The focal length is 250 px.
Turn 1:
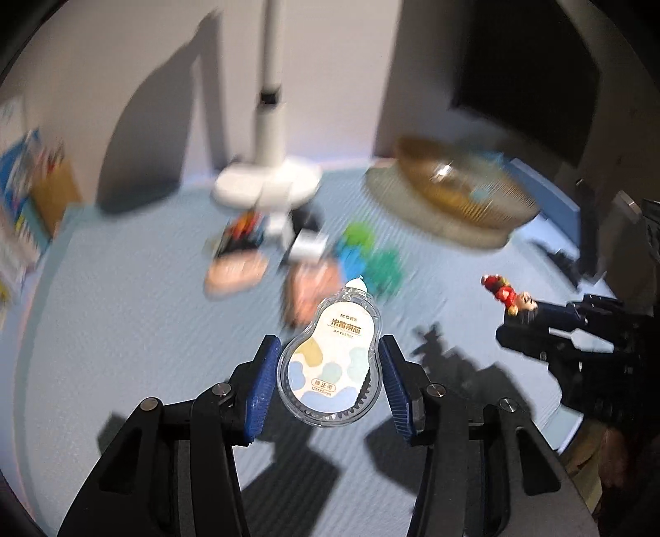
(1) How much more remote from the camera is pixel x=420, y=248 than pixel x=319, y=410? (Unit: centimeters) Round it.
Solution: about 20 cm
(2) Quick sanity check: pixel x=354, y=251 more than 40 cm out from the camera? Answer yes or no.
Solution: no
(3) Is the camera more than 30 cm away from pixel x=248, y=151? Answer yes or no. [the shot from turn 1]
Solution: yes
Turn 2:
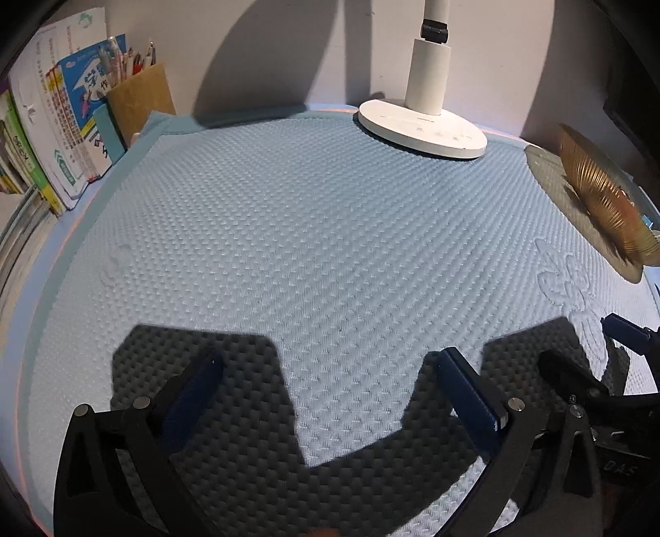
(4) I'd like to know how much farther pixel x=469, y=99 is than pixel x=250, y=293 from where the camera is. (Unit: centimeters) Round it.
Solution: about 15 cm
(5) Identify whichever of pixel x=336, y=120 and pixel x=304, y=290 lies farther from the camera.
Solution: pixel x=336, y=120
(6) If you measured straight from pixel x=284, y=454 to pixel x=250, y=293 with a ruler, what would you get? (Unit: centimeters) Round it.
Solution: about 8 cm
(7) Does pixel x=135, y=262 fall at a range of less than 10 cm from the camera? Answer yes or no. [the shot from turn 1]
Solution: no
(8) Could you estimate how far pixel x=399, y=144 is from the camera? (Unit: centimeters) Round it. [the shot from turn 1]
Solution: about 39 cm
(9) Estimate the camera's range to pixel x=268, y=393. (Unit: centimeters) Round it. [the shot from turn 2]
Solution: about 10 cm
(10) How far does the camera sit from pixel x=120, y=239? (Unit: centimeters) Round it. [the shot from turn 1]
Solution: about 25 cm
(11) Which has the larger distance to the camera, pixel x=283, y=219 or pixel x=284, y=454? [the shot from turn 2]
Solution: pixel x=283, y=219
